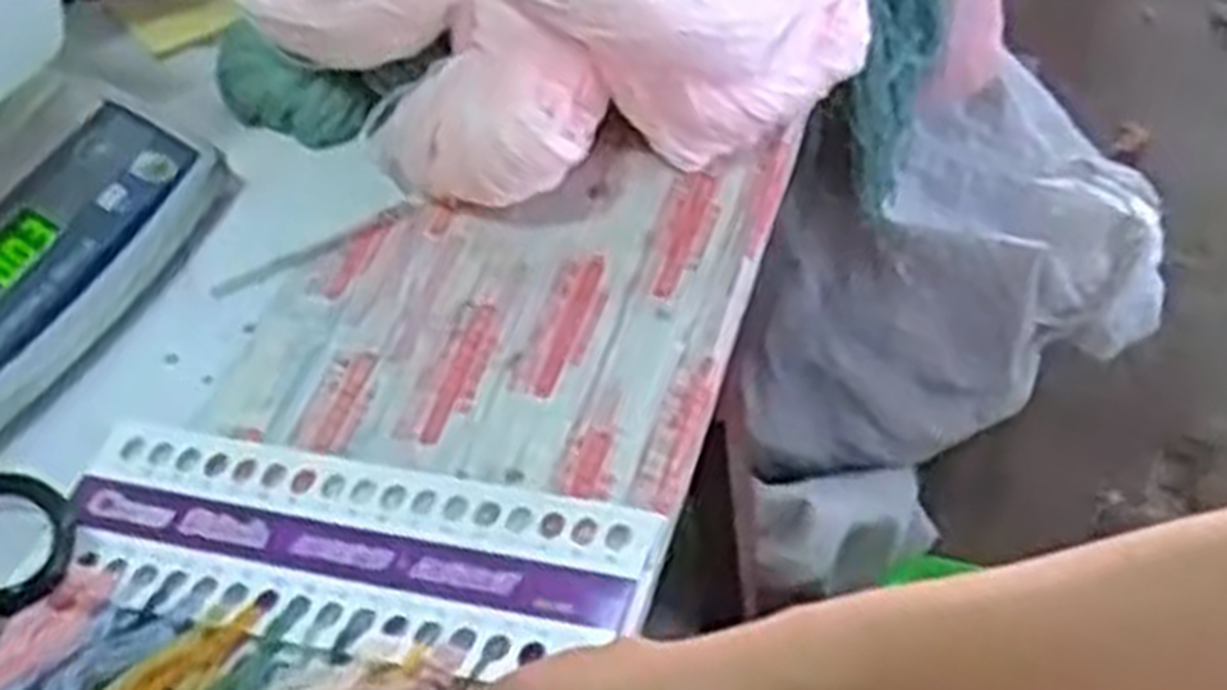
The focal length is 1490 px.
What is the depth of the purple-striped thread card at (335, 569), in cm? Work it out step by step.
Opposite edges: (74, 505), (647, 607)
Real size ≈ 22.3 cm
Apparent size = √((647 − 74)² + (607 − 505)²) = 582 px
Distance = focal length × real size ÷ apparent size = 1490 × 22.3 ÷ 582 = 57.1 cm
